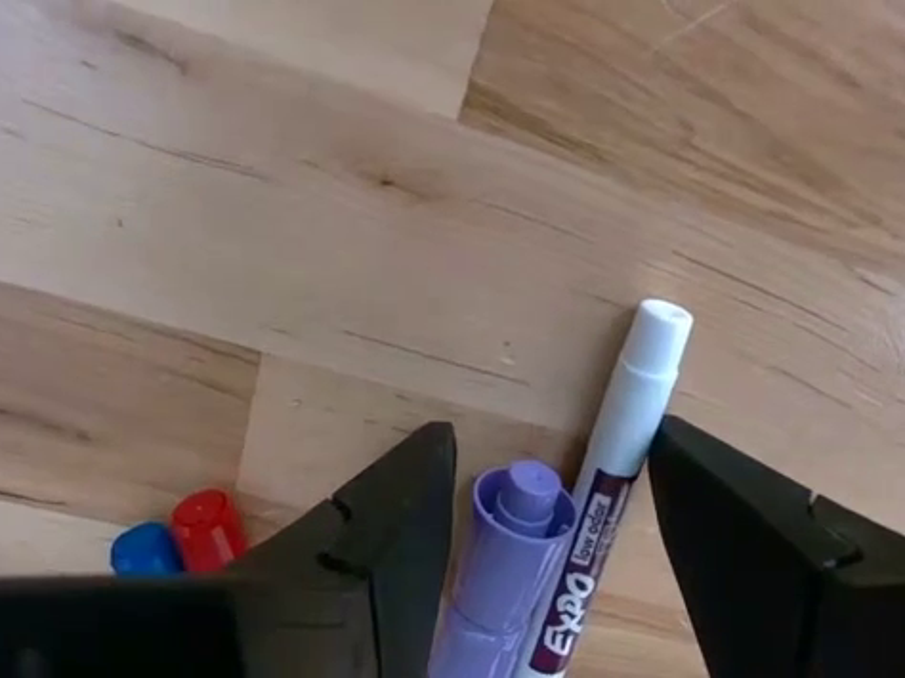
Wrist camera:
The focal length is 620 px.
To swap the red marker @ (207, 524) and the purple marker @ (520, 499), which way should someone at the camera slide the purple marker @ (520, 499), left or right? left
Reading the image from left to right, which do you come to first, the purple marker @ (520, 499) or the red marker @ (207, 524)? the red marker
